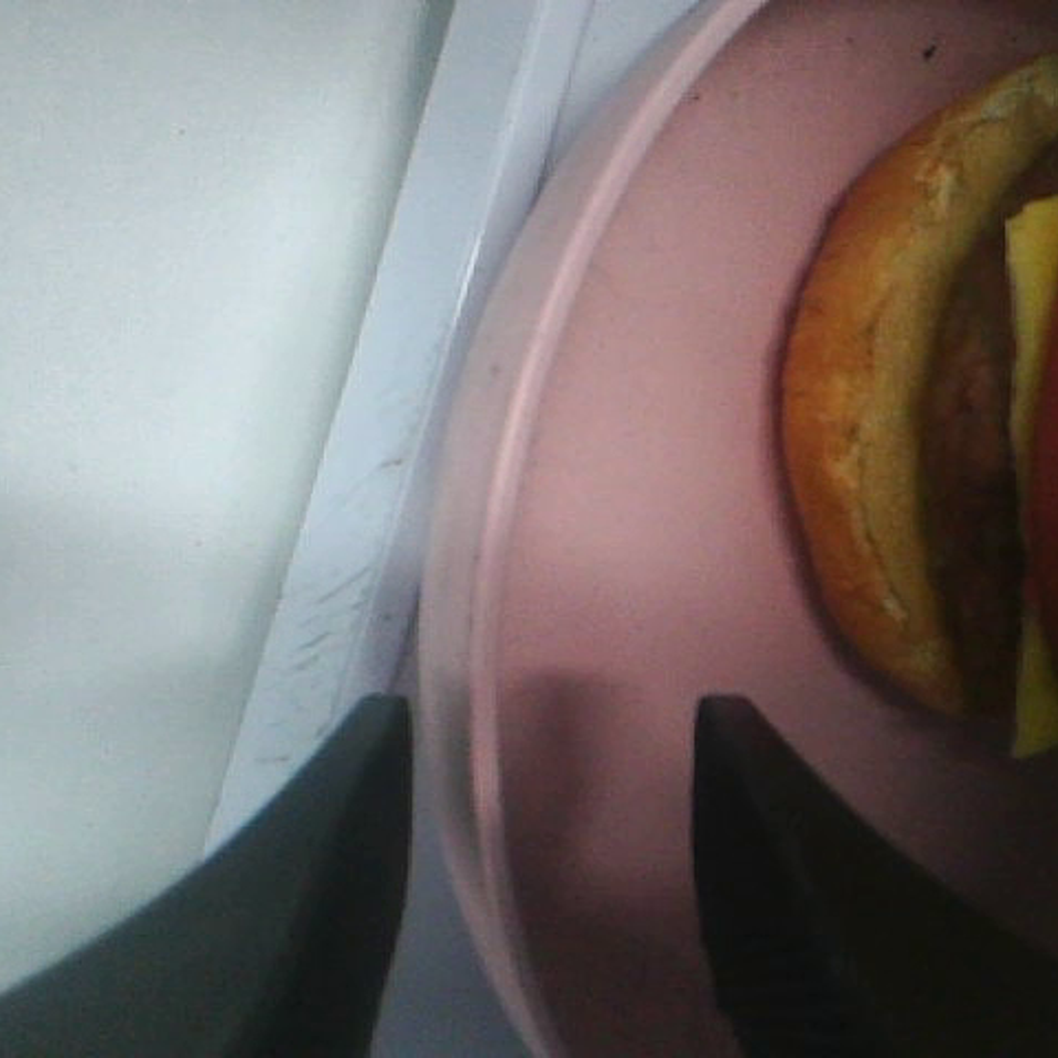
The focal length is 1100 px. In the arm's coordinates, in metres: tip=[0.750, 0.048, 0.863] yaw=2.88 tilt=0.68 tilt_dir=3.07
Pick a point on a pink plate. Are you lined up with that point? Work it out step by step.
Pink plate: pixel (613, 578)
Spot straight below the gripper: (348, 644)
Offset right in the picture ~ 0.037 m
Offset up in the picture ~ 0.006 m
Picture right, in the arm's axes = (cos(yaw), sin(yaw)) = (cos(2.88), sin(2.88)) = (-0.966, 0.259)
Picture up, in the arm's axes = (-sin(yaw), cos(yaw)) = (-0.259, -0.966)
Move = offset right * picture right + offset up * picture up = 0.037 * (-0.966, 0.259) + 0.006 * (-0.259, -0.966) = (-0.037, 0.004) m
Goal = tip + move = (0.750, 0.048) + (-0.037, 0.004) = (0.713, 0.052) m
Distance to move = sqrt((-0.037)**2 + 0.004**2) = 0.037 m
Lined up (within 0.02 m)? 0.037 >= 0.02, so no
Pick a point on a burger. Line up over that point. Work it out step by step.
Burger: pixel (1026, 369)
Spot straight below the gripper: (348, 644)
Offset right in the picture ~ 0.067 m
Offset up in the picture ~ 0.041 m
Picture right, in the arm's axes = (cos(yaw), sin(yaw)) = (cos(2.88), sin(2.88)) = (-0.966, 0.259)
Picture up, in the arm's axes = (-sin(yaw), cos(yaw)) = (-0.259, -0.966)
Move = offset right * picture right + offset up * picture up = 0.067 * (-0.966, 0.259) + 0.041 * (-0.259, -0.966) = (-0.075, -0.022) m
Goal = tip + move = (0.750, 0.048) + (-0.075, -0.022) = (0.675, 0.026) m
Distance to move = sqrt((-0.075)**2 + (-0.022)**2) = 0.078 m
Lined up before the move (within 0.02 m)? 0.078 >= 0.02, so no
